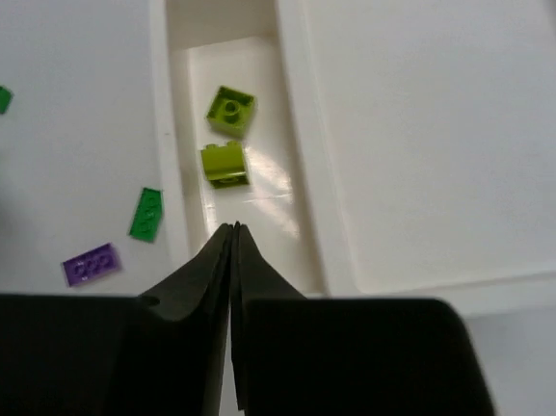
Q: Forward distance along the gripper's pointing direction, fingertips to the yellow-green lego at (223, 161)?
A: about 11.1 centimetres
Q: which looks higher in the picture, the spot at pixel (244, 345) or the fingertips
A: the fingertips
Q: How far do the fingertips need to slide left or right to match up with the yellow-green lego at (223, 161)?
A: left: 1.4 centimetres
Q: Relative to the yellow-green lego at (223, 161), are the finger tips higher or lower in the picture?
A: lower
